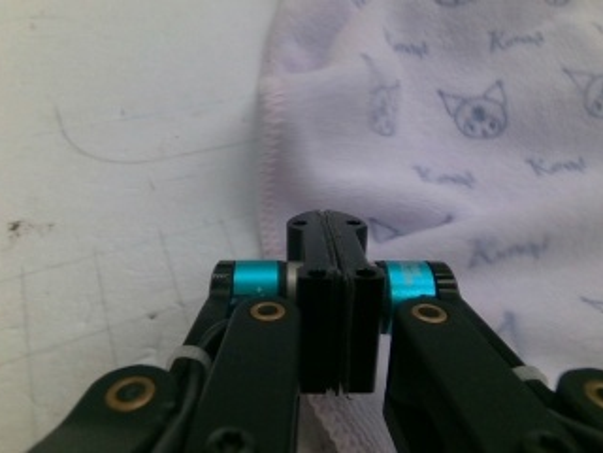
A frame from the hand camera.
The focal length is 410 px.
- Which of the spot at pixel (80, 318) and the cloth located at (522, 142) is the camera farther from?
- The cloth located at (522, 142).
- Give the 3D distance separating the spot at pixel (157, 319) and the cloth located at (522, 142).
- Approx. 0.158 m.
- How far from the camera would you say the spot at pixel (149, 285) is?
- Approx. 0.117 m.
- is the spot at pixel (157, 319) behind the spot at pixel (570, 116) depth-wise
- No.
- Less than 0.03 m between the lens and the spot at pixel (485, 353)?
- No.
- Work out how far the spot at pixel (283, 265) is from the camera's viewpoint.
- Approx. 0.085 m.
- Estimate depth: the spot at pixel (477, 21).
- Approx. 0.189 m.
